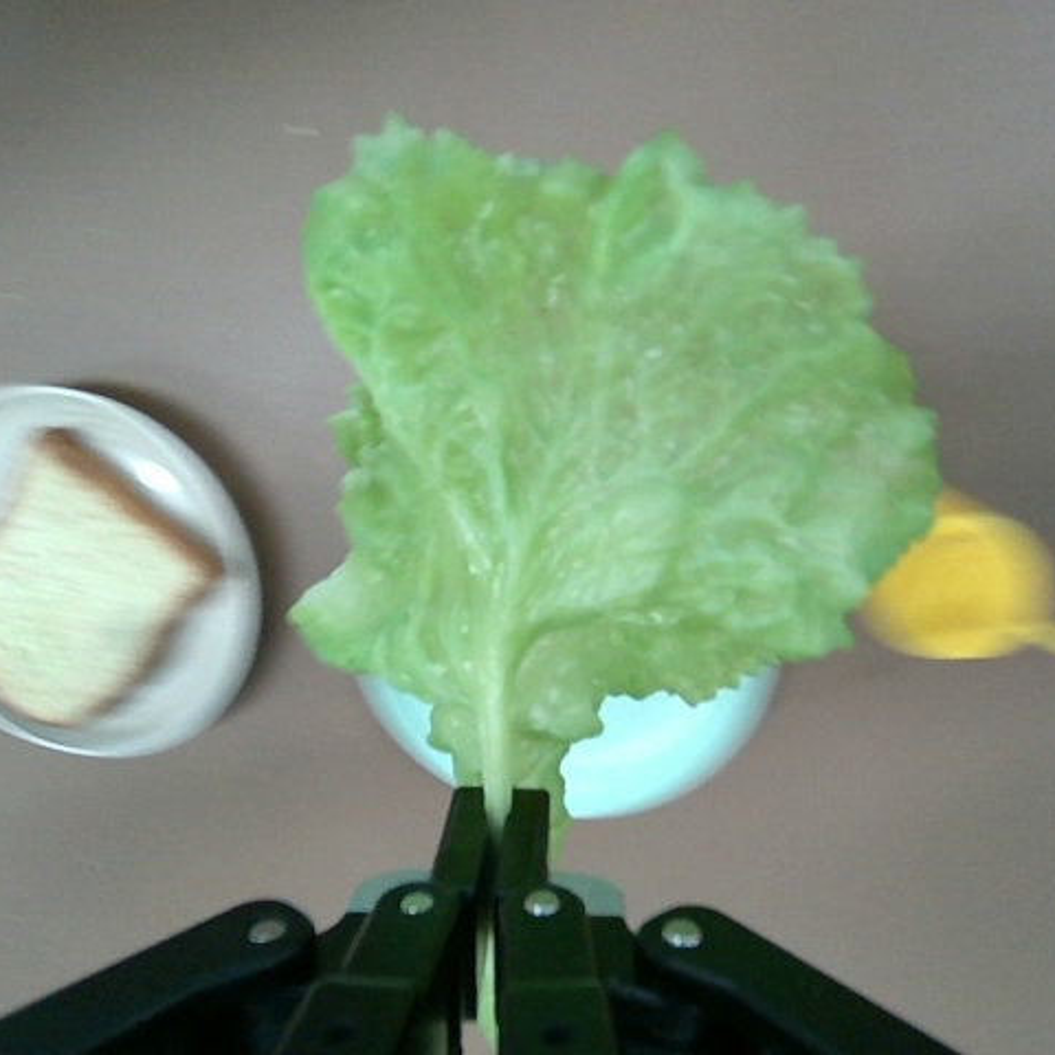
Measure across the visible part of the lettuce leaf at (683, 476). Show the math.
Real size: about 9.9 cm
Edges: (351, 465), (937, 486)
Apparent size = sqrt((937 - 351)^2 + (486 - 465)^2) = 586 px
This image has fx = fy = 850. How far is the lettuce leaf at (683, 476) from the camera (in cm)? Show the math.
Distance from the camera = focal length * real size / apparent size = 850 * 9.9 / 586 = 14.4 cm
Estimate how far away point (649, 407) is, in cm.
13.6
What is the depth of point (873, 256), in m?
0.376
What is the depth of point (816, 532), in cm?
14.0
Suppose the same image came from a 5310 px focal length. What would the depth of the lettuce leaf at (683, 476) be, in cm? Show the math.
Distance from the camera = focal length * real size / apparent size = 5310 * 9.9 / 586 = 89.7 cm
